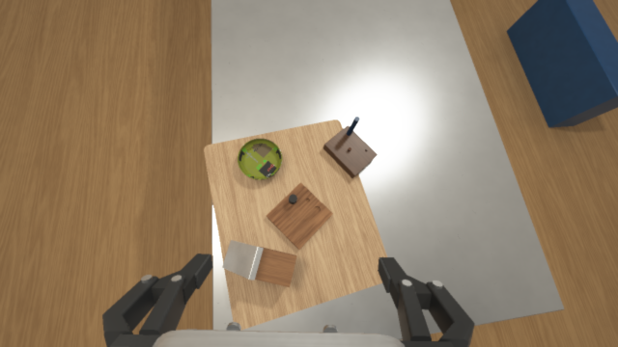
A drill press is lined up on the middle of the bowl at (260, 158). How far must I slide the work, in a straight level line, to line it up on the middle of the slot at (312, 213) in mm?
137 millimetres
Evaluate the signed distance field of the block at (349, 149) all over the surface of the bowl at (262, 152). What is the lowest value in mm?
84 millimetres
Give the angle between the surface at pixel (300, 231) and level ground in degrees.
0 deg
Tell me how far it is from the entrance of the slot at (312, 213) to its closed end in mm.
5 millimetres
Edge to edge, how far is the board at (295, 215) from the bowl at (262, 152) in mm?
43 millimetres
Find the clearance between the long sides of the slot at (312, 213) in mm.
12 millimetres
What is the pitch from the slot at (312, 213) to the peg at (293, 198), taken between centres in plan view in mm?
43 millimetres
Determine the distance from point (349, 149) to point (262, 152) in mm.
164 millimetres
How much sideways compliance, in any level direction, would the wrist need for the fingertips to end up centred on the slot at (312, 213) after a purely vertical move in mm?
80 millimetres
